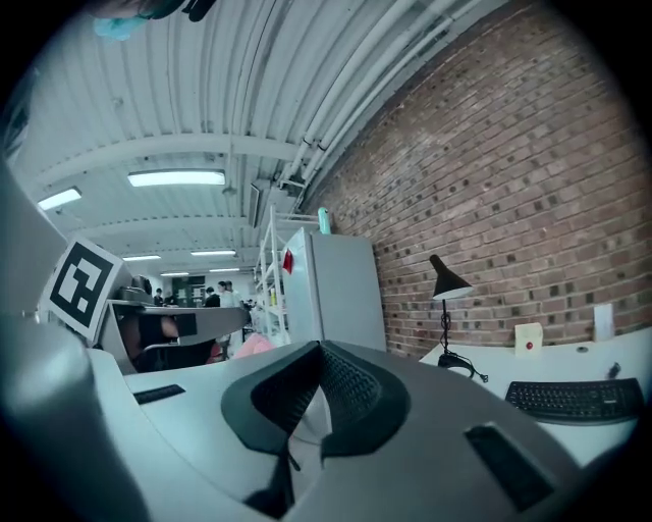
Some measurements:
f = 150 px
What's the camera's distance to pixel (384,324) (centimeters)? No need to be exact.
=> 106 cm
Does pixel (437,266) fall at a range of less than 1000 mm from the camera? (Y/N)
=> Y
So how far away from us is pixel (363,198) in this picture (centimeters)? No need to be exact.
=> 121 cm
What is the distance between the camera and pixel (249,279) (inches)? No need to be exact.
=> 157 in
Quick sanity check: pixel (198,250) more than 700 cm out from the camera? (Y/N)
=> N
